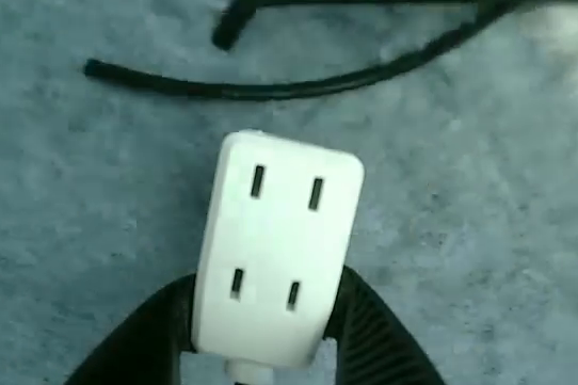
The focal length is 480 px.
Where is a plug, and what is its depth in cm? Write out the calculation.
Position in the image: (284, 194)
Edges: (241, 381), (297, 141)
Size in the image = √((297 - 241)² + (381 - 141)²) = 246 px
Real size ≈ 5.9 cm
Distance from the camera = focal length × real size / size in the image = 480 × 5.9 / 246 = 11.5 cm
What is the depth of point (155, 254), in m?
0.167
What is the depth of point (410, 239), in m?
0.155
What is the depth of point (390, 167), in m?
0.142
